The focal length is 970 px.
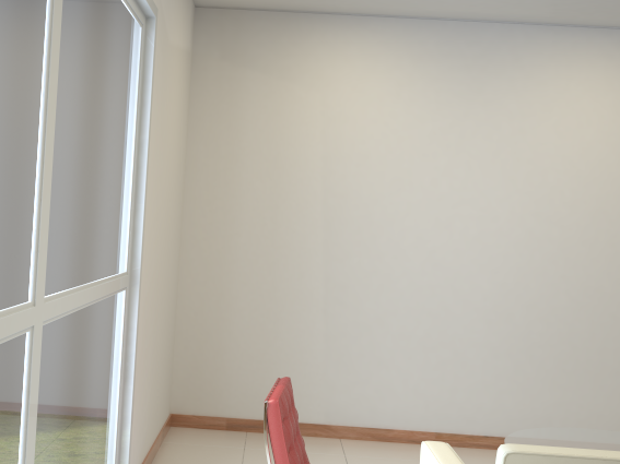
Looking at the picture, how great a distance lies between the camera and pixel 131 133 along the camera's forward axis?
4.98 meters

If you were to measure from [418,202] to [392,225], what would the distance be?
260 mm

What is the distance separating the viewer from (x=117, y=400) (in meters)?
5.06

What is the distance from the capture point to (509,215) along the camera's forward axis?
7357 millimetres

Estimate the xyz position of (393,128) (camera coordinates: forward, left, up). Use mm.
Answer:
(7320, -618, 779)

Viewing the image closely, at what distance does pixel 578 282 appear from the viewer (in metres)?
7.38

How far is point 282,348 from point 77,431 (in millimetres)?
3383

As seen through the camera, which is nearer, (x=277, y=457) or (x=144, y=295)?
(x=277, y=457)

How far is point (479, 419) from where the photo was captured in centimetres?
736

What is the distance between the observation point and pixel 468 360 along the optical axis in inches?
289

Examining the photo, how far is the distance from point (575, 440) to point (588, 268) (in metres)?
1.84

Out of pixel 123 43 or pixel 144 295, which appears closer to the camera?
pixel 123 43

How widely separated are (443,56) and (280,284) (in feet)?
6.89

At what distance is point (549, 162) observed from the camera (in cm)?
736

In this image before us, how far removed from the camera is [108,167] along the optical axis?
4367 mm

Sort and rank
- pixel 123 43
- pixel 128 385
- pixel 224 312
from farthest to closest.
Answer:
pixel 224 312, pixel 128 385, pixel 123 43

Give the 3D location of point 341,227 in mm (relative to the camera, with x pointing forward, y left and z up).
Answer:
(7312, -234, 34)

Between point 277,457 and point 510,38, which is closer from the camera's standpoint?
point 277,457

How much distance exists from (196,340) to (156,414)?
1.00 meters

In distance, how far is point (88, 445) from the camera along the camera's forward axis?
14.1ft

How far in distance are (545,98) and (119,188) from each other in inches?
151

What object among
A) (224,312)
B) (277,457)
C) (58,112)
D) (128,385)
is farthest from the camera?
(224,312)

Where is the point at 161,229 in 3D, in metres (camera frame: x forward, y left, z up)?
(5.98, 0.93, 0.01)
